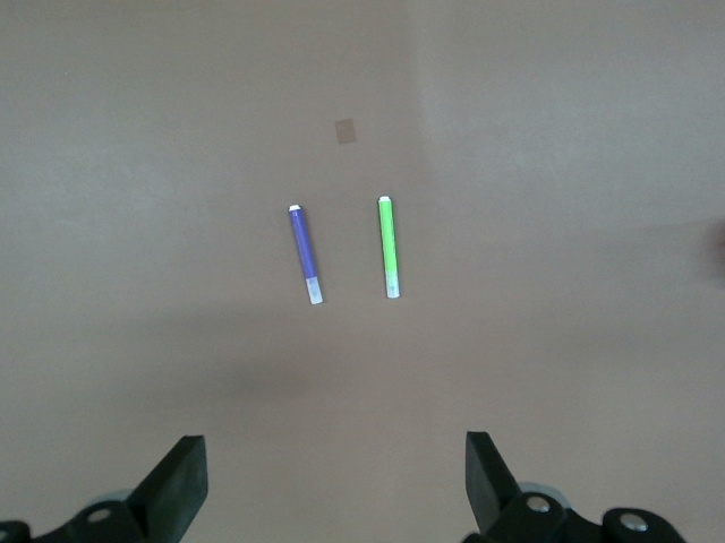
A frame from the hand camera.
To be level with the green pen at (383, 204), the gripper must still advance 42 cm.
In this image, the blue-purple pen at (296, 212) sits on the gripper's left.
Aligning the fingers with the green pen at (383, 204), as seen in the wrist camera, takes a vertical move of 12 cm up.
The forward offset of the blue-purple pen at (296, 212) from the gripper's fingertips along the gripper's axis is 42 cm.
For alignment with the green pen at (383, 204), the direction of travel is right.
